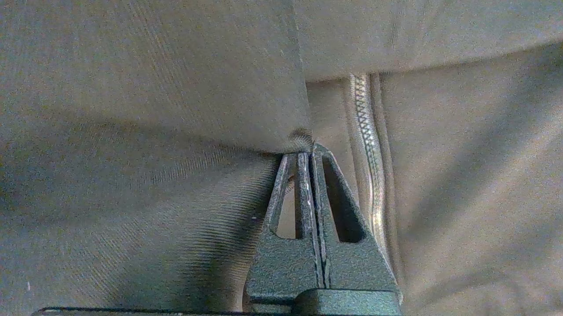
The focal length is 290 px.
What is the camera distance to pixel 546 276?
0.219m

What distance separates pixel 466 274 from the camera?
21.9 cm

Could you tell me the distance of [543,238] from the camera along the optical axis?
0.695 ft

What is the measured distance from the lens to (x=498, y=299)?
23.1cm

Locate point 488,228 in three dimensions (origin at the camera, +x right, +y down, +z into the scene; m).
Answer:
(0.153, 0.049, 0.210)

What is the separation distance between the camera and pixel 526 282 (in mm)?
224

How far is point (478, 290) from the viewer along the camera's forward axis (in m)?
0.228

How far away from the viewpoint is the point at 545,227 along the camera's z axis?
21.0 centimetres

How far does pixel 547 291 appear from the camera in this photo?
223 mm

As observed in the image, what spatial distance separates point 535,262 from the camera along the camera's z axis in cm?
21.7
